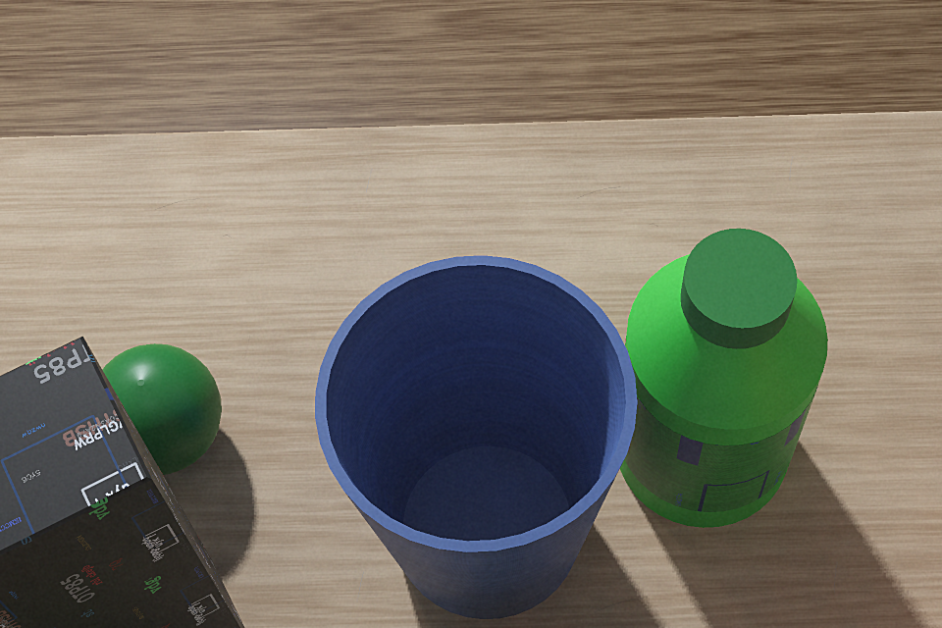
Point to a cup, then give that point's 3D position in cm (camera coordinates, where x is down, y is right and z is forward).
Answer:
(478, 426), at (3.6, 0.2, 53.9)

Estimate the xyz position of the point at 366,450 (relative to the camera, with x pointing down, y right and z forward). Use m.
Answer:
(0.040, -0.031, 0.491)

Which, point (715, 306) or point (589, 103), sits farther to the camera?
point (589, 103)

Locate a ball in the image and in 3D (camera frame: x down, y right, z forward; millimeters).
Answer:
(168, 401), at (28, -95, 522)

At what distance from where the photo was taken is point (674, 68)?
1491mm

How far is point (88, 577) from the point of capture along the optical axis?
0.40m

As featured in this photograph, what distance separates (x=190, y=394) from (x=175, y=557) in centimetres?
11.8

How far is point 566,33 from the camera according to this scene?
1512 mm

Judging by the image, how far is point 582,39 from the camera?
150.9cm

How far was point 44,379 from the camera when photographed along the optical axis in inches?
15.09

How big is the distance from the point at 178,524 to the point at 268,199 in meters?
0.22

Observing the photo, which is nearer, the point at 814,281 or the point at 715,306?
the point at 715,306

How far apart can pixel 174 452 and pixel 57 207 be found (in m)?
0.12

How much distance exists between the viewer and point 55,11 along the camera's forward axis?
1.55m

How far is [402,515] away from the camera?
0.54 metres

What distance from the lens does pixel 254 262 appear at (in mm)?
589

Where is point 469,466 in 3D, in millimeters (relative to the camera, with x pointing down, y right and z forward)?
(50, 0, 547)

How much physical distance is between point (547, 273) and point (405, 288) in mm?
40
